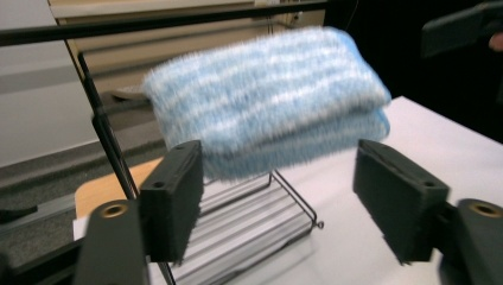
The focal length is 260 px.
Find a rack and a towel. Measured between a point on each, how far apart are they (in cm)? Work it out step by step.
Rack: pixel (241, 234), depth ≈ 37.1 cm
Towel: pixel (278, 97), depth ≈ 13.9 cm
Offset in the image plane ≈ 15.9 cm
Depth offset = 37.1 - 13.9 = 23.2 cm
Straight-line distance = √(offset in the image plane² + depth offset²) = √(15.9² + 23.2²) = 28.1 cm
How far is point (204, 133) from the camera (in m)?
0.13
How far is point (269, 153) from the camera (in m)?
0.14
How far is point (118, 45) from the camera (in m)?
1.21
